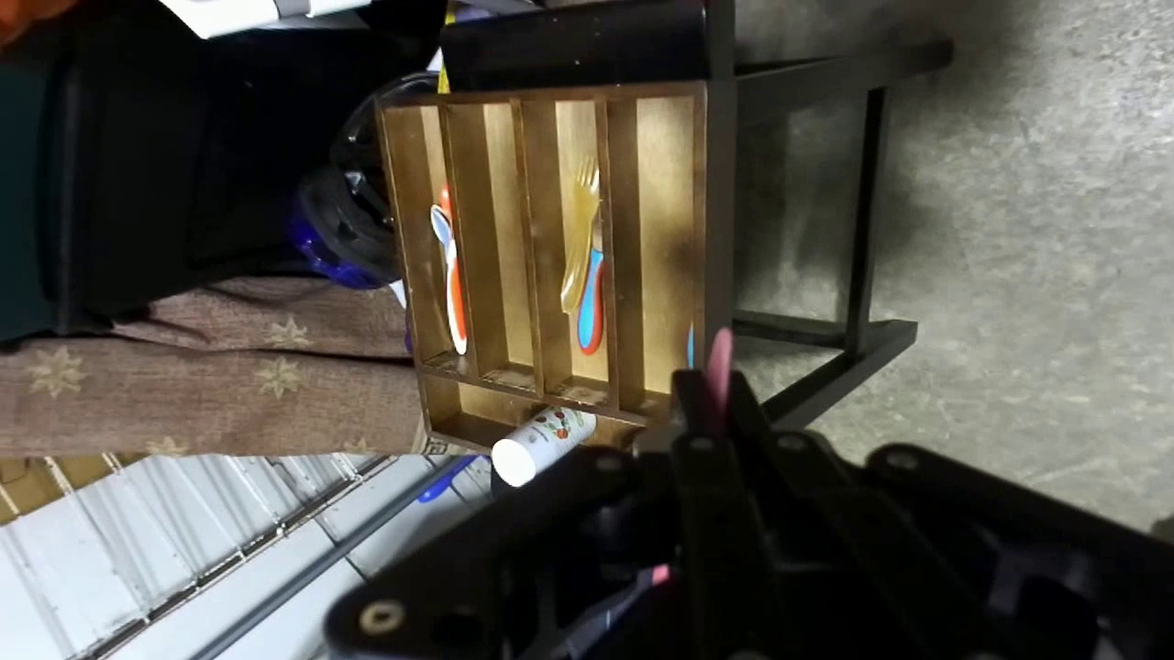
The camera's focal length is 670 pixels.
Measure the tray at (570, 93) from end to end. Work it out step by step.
Actual size ≈ 24.5 cm
Endpoints: (541, 90), (575, 407)
Size in the image = √((575 - 541)² + (407 - 90)²) = 319 px
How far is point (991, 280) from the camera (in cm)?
100.1
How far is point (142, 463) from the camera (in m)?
1.292
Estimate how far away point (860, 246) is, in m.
0.858
